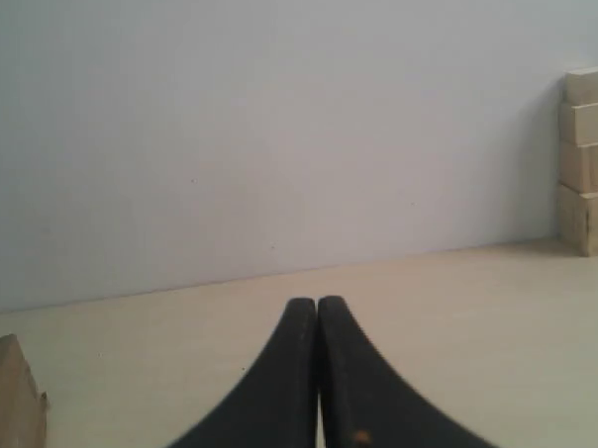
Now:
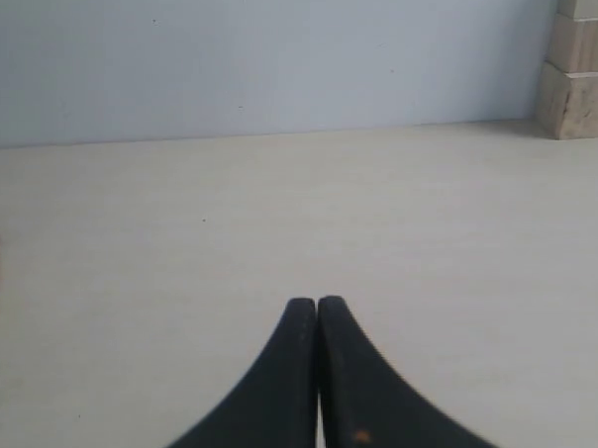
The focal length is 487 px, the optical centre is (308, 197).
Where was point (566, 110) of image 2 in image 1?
[589, 228]
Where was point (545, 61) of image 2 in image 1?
[559, 184]
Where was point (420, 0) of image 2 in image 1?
[429, 141]
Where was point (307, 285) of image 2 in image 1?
hidden
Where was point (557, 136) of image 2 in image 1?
[586, 253]
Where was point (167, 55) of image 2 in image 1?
[204, 208]
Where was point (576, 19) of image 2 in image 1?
[580, 145]
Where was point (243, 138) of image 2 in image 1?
[276, 278]
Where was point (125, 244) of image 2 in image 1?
[166, 399]
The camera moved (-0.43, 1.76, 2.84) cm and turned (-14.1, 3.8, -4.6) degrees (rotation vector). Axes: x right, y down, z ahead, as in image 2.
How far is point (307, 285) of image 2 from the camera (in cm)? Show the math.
In image 1: hidden, so can't triangulate
Depth by eye ≈ 40.7 cm
